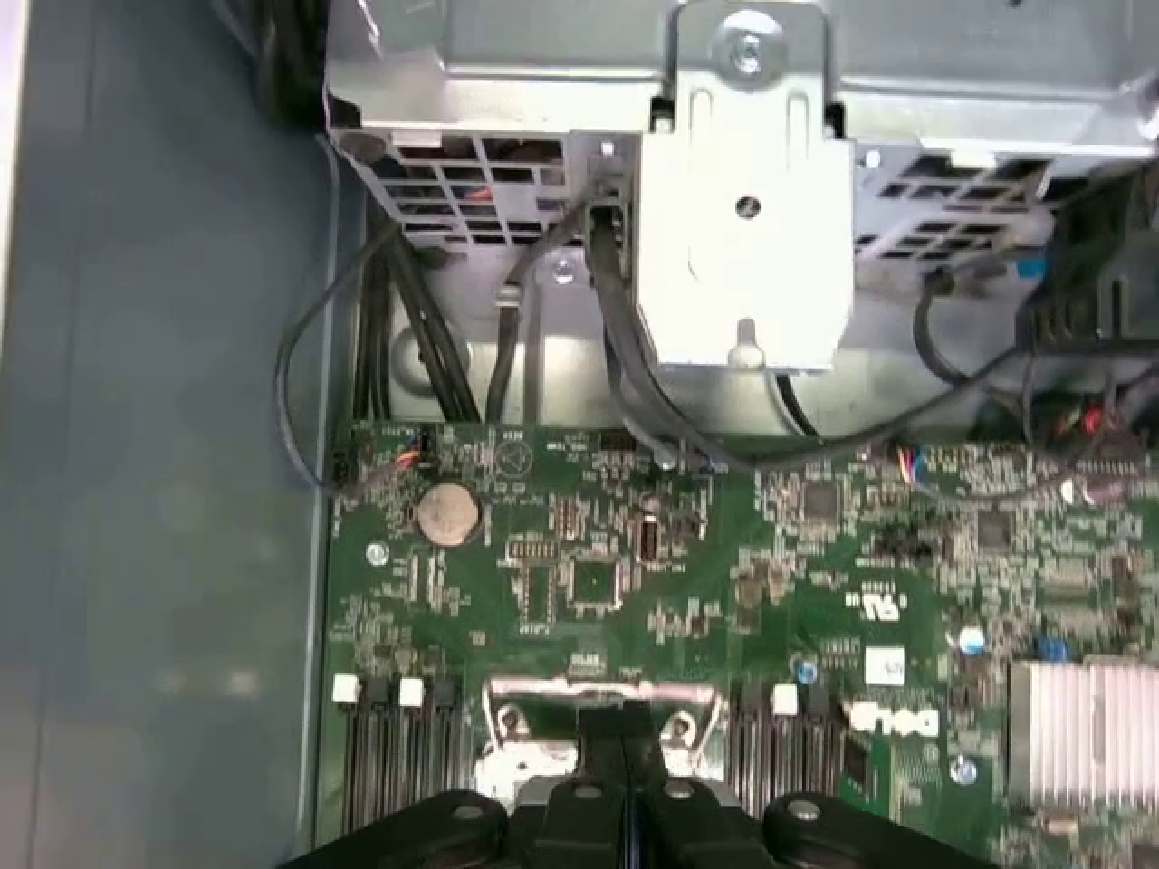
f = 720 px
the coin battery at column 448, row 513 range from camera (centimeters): 23.3
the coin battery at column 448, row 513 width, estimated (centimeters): 2.1
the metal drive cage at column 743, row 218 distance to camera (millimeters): 160
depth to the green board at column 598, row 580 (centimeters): 23.7
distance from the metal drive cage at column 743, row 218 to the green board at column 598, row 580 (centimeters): 12.6
